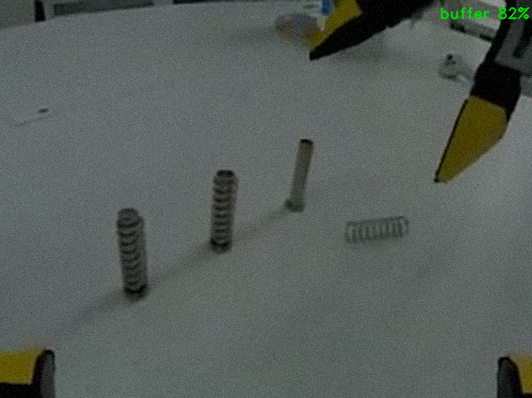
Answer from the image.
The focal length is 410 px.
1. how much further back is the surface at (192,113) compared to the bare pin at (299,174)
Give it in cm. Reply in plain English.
Around 15.5 cm, I think.
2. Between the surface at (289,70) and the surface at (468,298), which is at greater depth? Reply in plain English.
The surface at (289,70), by depth.
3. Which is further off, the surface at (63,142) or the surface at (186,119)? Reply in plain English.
The farther one is the surface at (186,119).
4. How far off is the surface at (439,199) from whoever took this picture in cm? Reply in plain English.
It's about 36.3 cm away.
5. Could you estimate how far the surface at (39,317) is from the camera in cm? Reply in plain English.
I'd estimate 20.4 cm.
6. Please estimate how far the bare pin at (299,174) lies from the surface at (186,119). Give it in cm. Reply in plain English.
They're about 19.6 cm apart.
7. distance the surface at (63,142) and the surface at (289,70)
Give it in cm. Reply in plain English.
They're about 40.9 cm apart.
